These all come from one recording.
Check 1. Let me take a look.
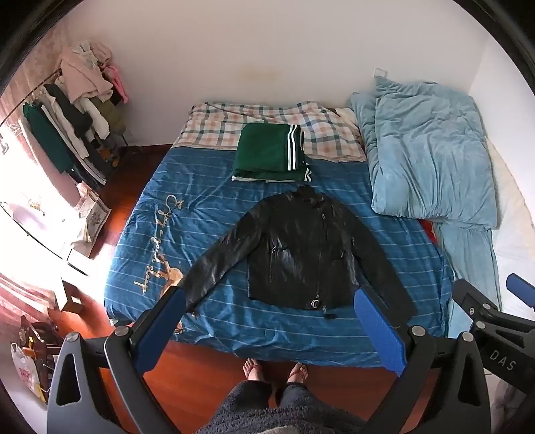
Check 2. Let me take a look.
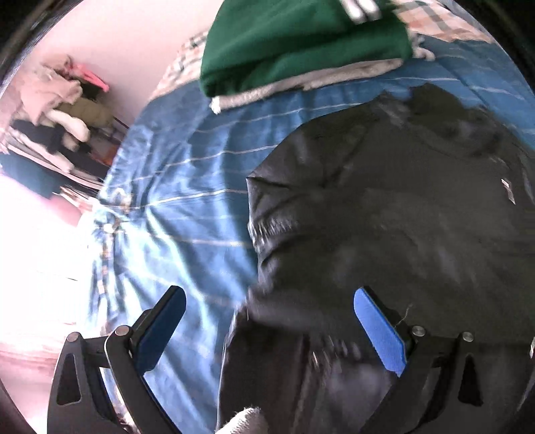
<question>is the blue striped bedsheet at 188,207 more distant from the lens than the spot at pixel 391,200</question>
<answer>yep</answer>
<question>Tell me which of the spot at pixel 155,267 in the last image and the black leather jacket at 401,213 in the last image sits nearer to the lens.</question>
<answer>the black leather jacket at 401,213 in the last image</answer>
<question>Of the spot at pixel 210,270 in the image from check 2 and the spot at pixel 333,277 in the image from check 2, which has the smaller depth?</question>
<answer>the spot at pixel 333,277 in the image from check 2</answer>
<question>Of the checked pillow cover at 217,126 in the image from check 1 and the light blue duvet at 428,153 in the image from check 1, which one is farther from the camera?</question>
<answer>the checked pillow cover</answer>
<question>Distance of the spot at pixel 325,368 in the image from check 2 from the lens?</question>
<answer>13.9 centimetres</answer>
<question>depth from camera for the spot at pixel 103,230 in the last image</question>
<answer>35.8 centimetres</answer>
